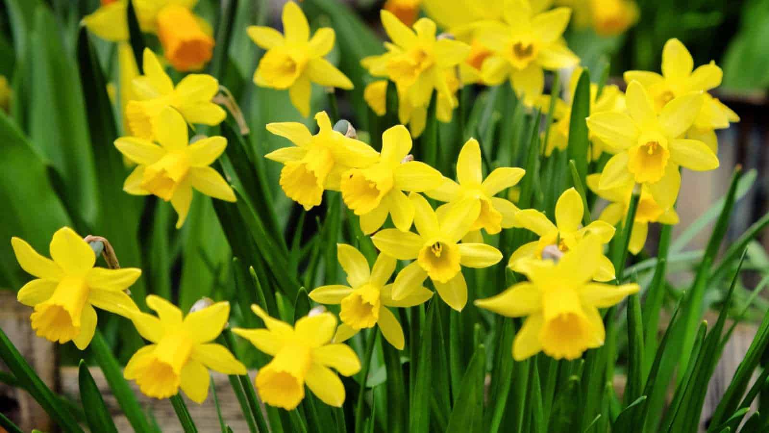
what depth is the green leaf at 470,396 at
41.8 cm
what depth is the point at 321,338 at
37.0 cm
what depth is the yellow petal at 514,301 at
35.1 cm
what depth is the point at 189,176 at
46.1 cm
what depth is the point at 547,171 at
55.8 cm
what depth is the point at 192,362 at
38.4 cm
